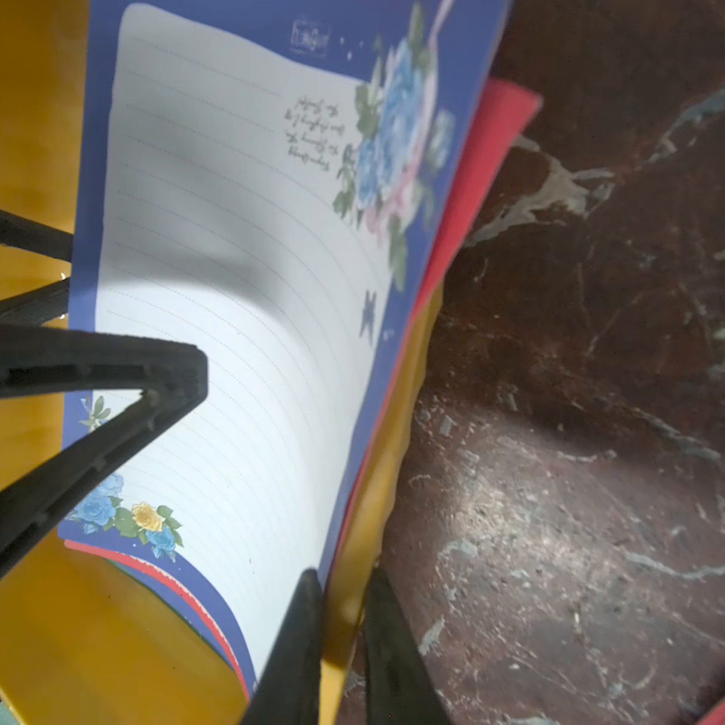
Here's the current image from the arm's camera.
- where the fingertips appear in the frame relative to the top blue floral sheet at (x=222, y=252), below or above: Below.
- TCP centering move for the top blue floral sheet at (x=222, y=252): 4 centimeters to the left, 5 centimeters up.
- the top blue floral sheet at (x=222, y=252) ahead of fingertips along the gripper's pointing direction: 8 centimeters.
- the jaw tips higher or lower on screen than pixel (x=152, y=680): Higher.
